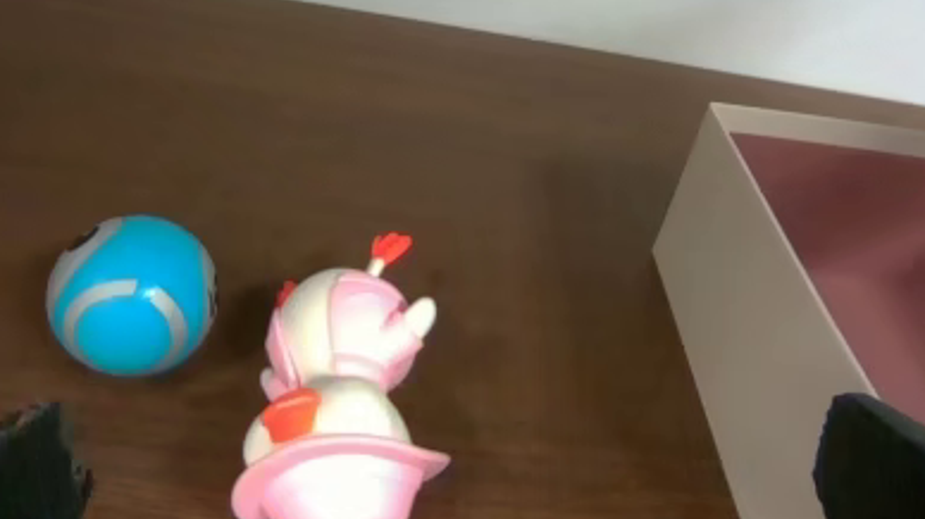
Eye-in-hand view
> Suppose the blue ball gets carried past the pink-and-white toy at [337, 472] to its far side. Would it go left or right across the image?
Right
> If this image were projected onto a thin translucent screen, which side of the pink-and-white toy would the blue ball seem to be on, right or left, to someone standing beside the projector?
Left
> Reading the picture downward from its upper edge, which comes last, the blue ball or the pink-and-white toy?
The pink-and-white toy
> With y growing downward, would a filter keeping objects whose y is smaller than the y of the pink-and-white toy keep the blue ball?
Yes
